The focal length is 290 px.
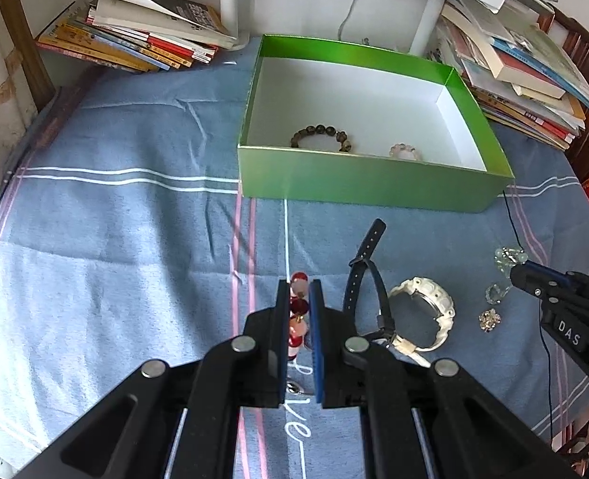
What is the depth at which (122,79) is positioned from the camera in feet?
1.138

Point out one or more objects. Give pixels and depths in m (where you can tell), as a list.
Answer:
- dark bead bracelet (321,136)
- green box (373,181): 0.250 m

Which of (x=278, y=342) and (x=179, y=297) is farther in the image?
(x=179, y=297)

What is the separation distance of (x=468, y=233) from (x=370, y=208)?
4.81 inches

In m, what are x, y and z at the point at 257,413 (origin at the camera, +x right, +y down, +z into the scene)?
(-0.029, 0.137, 0.198)

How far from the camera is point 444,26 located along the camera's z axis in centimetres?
34.1

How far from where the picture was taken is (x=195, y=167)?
290 millimetres

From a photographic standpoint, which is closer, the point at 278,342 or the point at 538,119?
the point at 278,342

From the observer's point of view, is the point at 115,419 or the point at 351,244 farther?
the point at 351,244

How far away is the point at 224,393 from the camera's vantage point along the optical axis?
2.28 inches

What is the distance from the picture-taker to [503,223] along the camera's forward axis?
0.299 metres

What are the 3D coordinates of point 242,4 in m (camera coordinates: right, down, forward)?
(-0.096, -0.420, 0.394)

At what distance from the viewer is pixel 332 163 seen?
0.229 metres

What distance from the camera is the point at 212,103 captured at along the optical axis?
0.334 metres

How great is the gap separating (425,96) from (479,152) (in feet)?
0.451

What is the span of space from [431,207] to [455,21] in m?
0.330

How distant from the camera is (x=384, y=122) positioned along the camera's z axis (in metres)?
0.346

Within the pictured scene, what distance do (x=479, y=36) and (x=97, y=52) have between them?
1.879 feet
